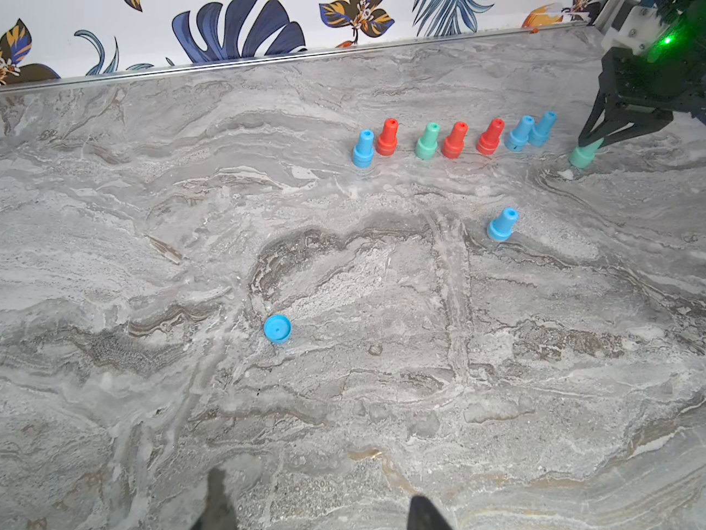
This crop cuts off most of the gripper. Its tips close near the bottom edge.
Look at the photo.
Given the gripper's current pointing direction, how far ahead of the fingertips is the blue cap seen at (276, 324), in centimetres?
24.9

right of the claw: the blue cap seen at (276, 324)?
no

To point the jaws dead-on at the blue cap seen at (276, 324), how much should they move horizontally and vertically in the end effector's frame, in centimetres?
left: 4.3; down: 8.5

